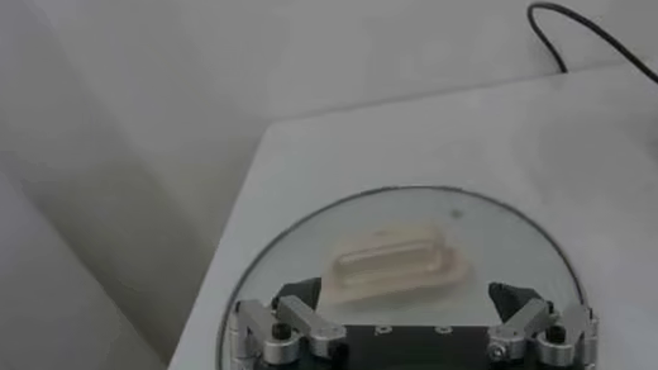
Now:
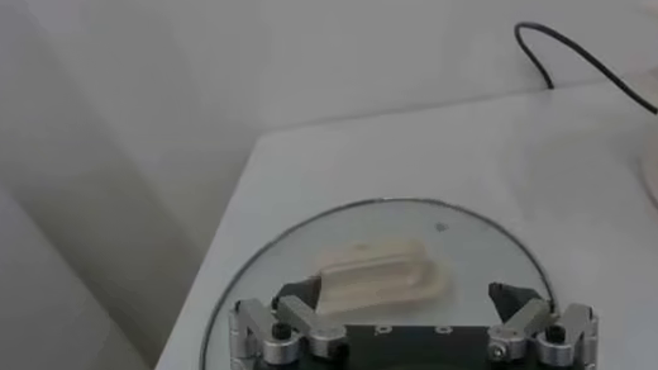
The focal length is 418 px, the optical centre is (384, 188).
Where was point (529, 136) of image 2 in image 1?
[544, 120]
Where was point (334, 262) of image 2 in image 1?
[352, 250]
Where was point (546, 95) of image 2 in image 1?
[560, 79]
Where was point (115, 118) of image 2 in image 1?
[122, 111]
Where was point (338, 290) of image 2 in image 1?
[357, 278]
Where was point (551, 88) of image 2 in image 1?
[564, 71]
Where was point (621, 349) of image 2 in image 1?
[652, 333]
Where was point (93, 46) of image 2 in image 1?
[98, 37]
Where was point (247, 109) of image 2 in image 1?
[255, 99]
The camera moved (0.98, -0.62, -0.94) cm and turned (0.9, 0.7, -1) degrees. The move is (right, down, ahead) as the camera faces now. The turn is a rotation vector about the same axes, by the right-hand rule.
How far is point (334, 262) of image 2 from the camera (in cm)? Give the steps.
In image 1: (352, 250)
Lens distortion: small
With the camera's turn undone = (352, 250) rotated by (-0.9, -0.7, 1) degrees = (346, 256)
Disparity in x = 346 − 334 = 12 px
Pixels from centre = 346 − 384 = -38 px
Depth = (focal length × move right − pixels from centre × move ahead) ÷ disparity = (418 × 0.98 − (-38) × (-0.94)) ÷ 12 = (409.64 − 35.72) ÷ 12 = 373.92 ÷ 12 = 31.2 cm
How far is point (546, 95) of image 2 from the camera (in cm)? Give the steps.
In image 1: (560, 79)
Lens distortion: small
With the camera's turn undone = (560, 79) rotated by (-0.9, -0.7, 1) degrees = (555, 90)
Disparity in x = 555 − 546 = 9 px, too small to triangulate
Depth by eye ≈ 61.9 cm
